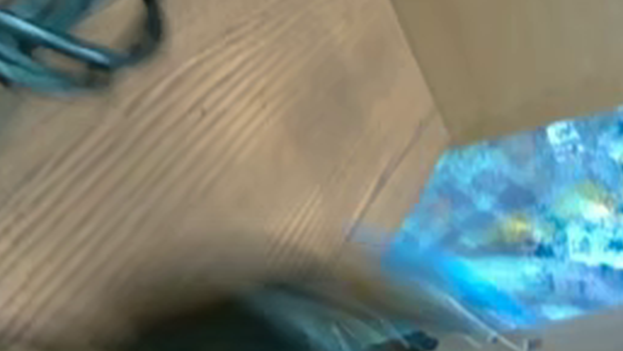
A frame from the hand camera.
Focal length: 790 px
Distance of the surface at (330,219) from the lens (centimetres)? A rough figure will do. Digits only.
71
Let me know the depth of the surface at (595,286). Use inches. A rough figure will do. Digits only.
41
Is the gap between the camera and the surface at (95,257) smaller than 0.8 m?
Yes.
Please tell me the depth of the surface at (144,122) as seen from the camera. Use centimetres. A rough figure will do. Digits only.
53
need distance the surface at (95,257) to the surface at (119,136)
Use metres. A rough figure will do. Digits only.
0.09
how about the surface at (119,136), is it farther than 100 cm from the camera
No.
